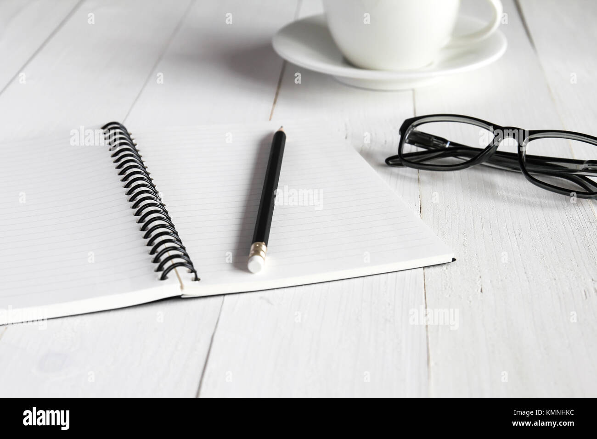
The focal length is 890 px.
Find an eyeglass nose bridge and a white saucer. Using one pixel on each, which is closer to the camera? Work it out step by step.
Eyeglass nose bridge: at (509, 134), depth: about 44.8 cm
White saucer: at (330, 61), depth: about 54.7 cm
Compare the depths: 44.8 < 54.7
Closer to the camera: eyeglass nose bridge
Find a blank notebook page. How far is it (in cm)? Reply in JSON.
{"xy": [304, 215], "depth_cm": 41.0}
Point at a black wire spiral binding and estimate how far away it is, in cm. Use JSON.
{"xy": [147, 203], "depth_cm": 41.0}
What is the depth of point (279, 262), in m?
0.383
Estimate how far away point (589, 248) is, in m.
0.398
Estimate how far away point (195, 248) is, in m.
0.388
